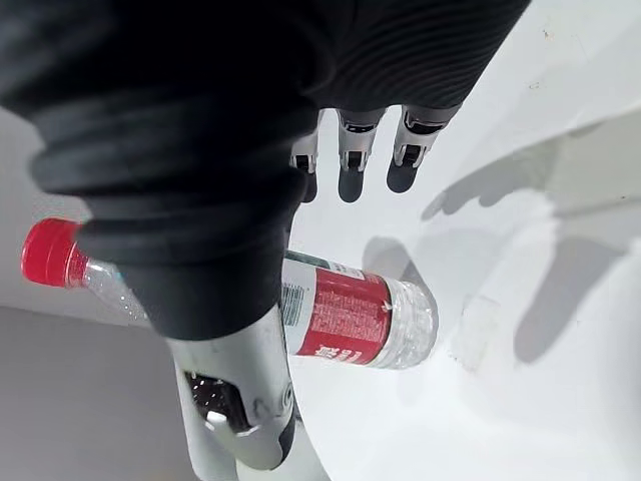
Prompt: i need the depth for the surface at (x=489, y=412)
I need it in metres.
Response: 0.132 m.

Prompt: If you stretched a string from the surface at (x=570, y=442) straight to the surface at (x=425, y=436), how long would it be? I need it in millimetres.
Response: Straight line: 72 mm.

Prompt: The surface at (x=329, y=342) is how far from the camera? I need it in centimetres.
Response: I'd estimate 15.1 cm.

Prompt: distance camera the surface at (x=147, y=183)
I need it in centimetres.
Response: I'd say 4.2 cm.

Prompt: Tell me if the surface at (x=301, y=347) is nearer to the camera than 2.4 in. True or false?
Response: false

